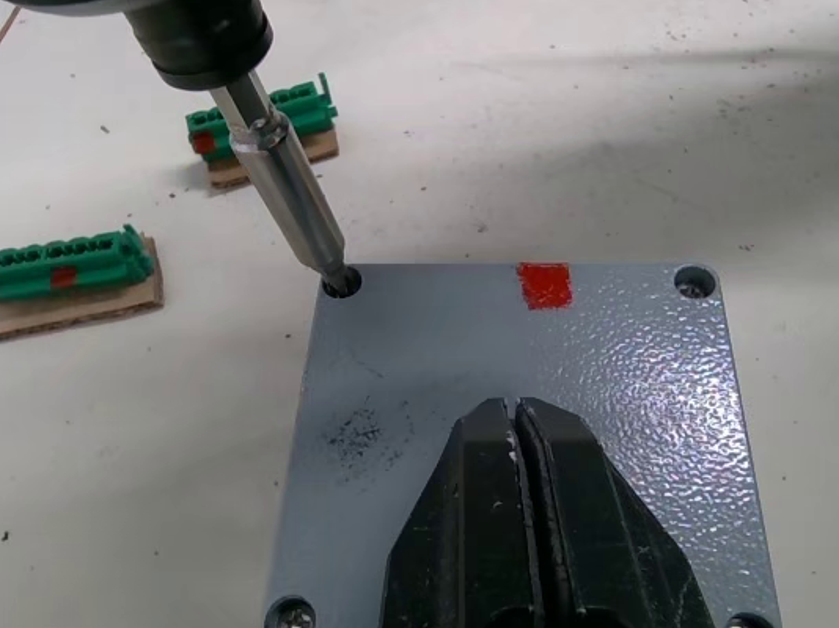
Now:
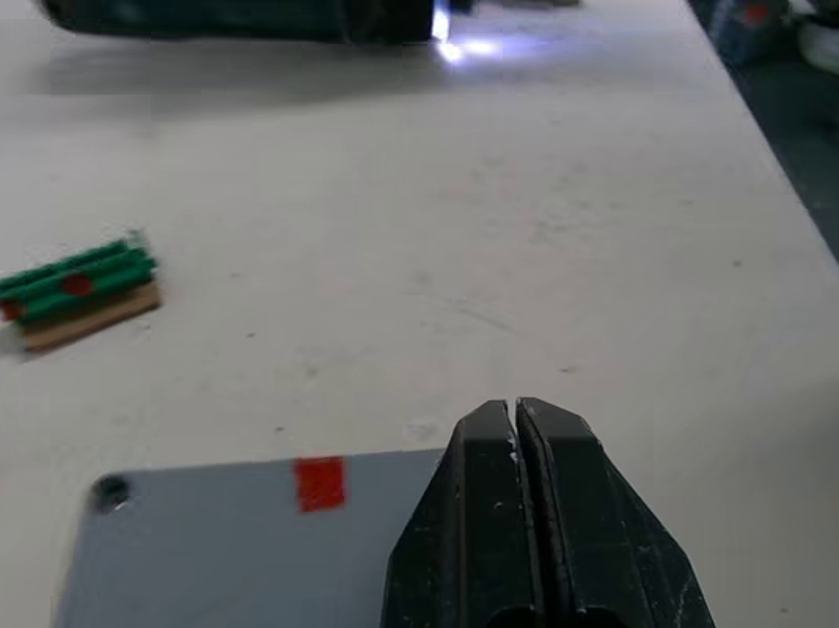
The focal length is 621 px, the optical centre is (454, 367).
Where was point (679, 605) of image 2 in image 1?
on the gripper
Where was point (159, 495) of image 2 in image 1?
[393, 285]
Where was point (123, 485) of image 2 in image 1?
[358, 274]
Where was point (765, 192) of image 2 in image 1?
out of view
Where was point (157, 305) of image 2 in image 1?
[335, 153]
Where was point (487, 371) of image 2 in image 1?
[662, 240]
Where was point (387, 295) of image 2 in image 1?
[560, 160]
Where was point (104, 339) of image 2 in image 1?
hidden
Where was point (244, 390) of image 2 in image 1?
[418, 237]
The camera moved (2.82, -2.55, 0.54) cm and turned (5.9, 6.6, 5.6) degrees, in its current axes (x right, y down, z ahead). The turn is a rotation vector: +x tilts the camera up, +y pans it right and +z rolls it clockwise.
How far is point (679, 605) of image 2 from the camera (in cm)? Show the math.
Same point in image 1: it moves with the camera, so can't triangulate
Depth: about 6.1 cm
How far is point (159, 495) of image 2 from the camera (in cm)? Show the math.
Same point in image 1: (393, 285)
Lens distortion: small
Without the rotation = (393, 285) rotated by (-5.9, -6.6, -5.6) degrees = (316, 358)
Disparity in x = 316 - 159 = 157 px
Pixels from centre = 316 - 454 = -138 px
Depth = (focal length * move right - pixels from centre * move ahead) / disparity = (621 * 2.82 - (-138) * 0.54) / 157 = (1751.22 - (-74.52)) / 157 = 1825.74 / 157 = 11.6 cm
